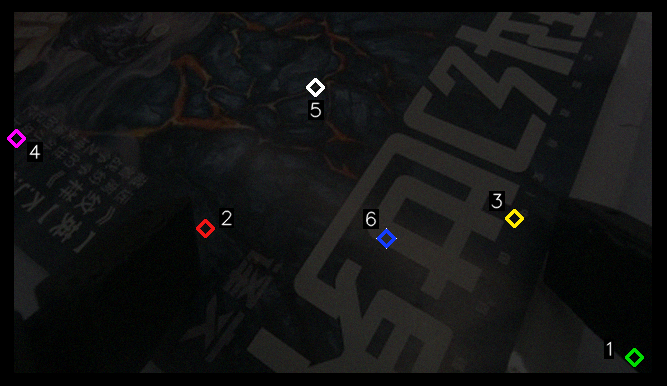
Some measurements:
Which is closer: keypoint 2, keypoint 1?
keypoint 1
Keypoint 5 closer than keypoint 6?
no
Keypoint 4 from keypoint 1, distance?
approx. 18.1 cm
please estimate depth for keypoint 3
approx. 9.9 cm
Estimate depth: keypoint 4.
approx. 12.4 cm
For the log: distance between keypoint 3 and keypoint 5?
approx. 7.7 cm
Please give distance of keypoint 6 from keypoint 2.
approx. 4.7 cm
